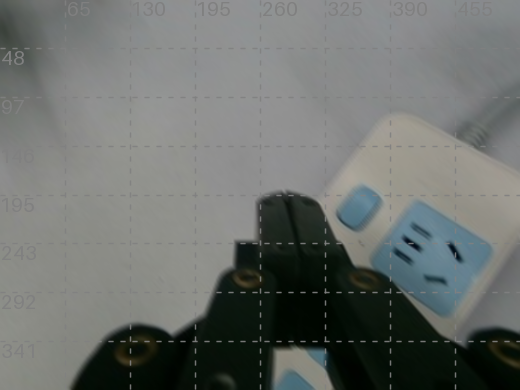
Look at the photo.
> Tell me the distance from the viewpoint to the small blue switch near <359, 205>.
5.8 inches
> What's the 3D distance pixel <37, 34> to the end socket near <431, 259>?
11.8 inches
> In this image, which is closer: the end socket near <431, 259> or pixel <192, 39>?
The end socket near <431, 259>
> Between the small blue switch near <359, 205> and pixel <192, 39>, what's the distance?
6.3 inches
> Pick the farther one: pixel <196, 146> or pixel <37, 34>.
Pixel <37, 34>
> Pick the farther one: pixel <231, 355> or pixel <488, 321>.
Pixel <488, 321>
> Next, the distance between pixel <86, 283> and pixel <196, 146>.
3.8 inches
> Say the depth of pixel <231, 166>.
7.8 inches
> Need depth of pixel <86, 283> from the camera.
7.5 inches
